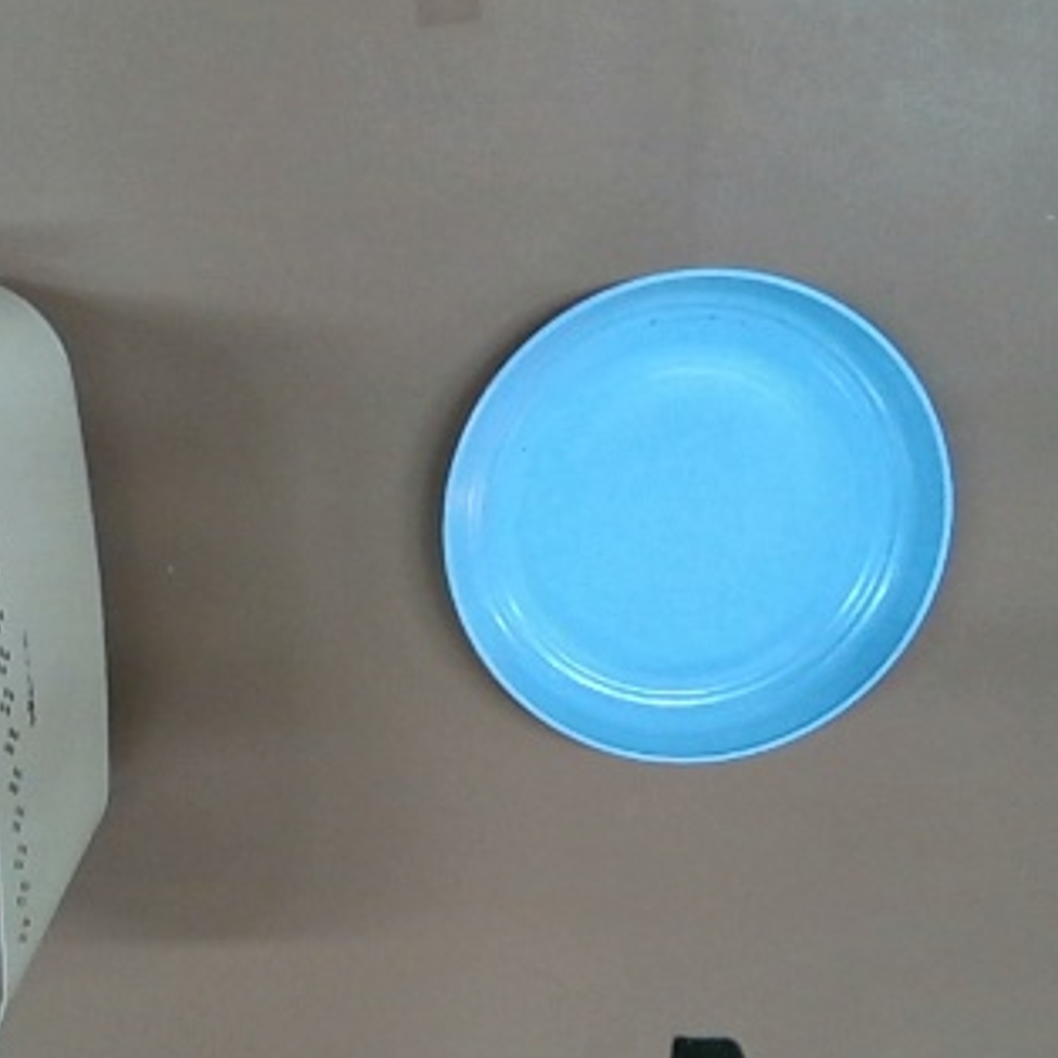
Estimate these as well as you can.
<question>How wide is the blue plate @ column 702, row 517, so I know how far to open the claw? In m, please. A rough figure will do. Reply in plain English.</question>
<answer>The estimated width of the blue plate @ column 702, row 517 is 0.20m.</answer>
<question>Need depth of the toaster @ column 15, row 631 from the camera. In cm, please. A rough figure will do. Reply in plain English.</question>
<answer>The distance from the camera to the toaster @ column 15, row 631 is 42cm.</answer>
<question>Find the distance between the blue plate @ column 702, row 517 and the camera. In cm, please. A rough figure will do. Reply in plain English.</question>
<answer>Along the camera's viewing axis, the blue plate @ column 702, row 517 is 53cm out.</answer>
